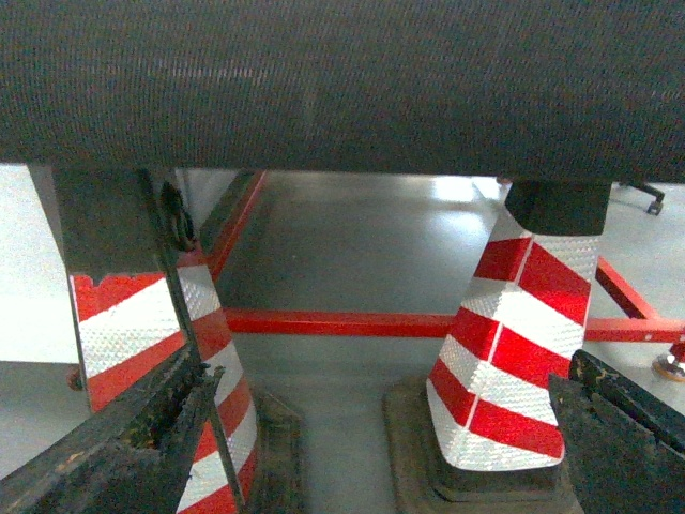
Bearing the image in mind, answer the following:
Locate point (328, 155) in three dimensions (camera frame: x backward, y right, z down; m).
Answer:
(-0.155, -0.009, -0.040)

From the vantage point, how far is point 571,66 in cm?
14.0

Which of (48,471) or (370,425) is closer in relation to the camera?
(48,471)

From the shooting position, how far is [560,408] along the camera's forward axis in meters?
0.102

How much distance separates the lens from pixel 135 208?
0.425 metres

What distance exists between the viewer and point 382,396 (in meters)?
0.938

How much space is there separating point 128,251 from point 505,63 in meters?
0.415

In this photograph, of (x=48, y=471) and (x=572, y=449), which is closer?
(x=48, y=471)

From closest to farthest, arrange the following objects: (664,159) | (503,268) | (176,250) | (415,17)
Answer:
(415,17) → (664,159) → (176,250) → (503,268)

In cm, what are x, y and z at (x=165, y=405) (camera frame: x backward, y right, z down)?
(-8.4, -3.6, 2.7)

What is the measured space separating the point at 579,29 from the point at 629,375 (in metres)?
1.114

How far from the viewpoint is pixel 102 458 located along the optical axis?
66 mm

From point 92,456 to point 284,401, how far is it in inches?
35.50

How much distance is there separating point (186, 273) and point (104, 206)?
0.112 meters

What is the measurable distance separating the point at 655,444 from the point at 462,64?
0.378 ft

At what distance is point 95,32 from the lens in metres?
0.132

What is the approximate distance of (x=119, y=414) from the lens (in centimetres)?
7.6

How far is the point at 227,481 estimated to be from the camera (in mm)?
591

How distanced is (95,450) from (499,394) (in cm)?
65.7

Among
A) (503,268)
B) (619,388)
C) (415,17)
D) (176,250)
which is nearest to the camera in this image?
(619,388)

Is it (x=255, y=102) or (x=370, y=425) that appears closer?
(x=255, y=102)

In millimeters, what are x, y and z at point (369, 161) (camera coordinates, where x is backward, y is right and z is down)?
(-155, 6, -38)

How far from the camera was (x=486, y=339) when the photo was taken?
2.049 feet
